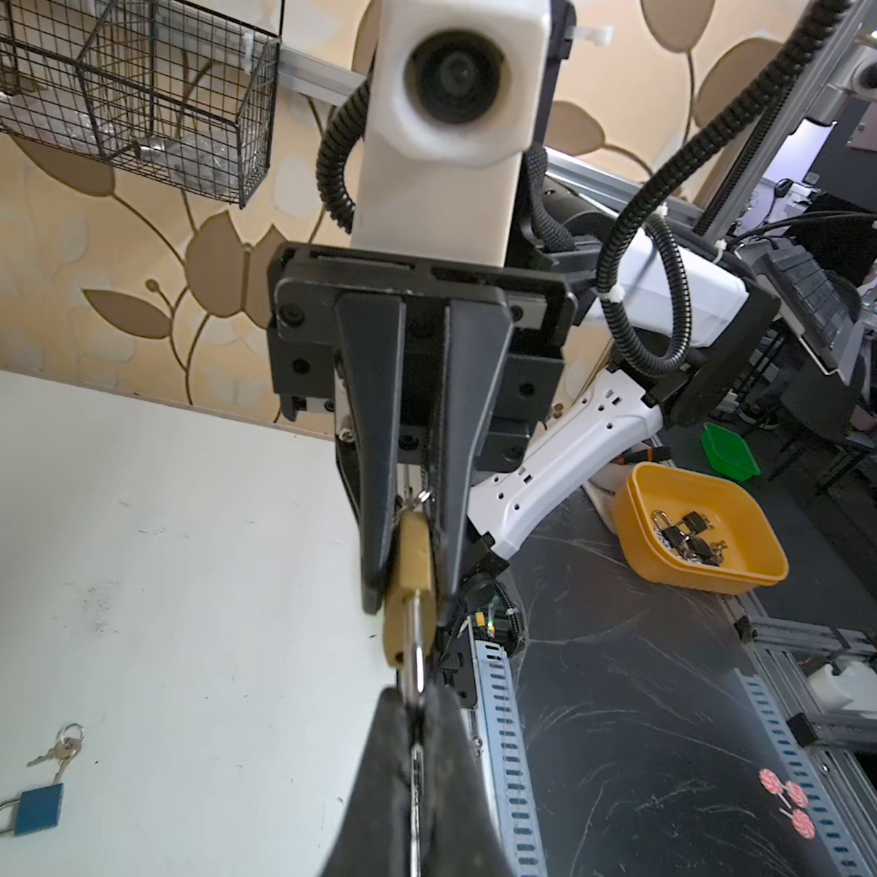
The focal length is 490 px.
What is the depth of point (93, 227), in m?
0.60
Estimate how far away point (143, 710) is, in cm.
41.6
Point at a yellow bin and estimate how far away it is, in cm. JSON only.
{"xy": [677, 491], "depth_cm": 78.8}
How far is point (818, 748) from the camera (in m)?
0.59
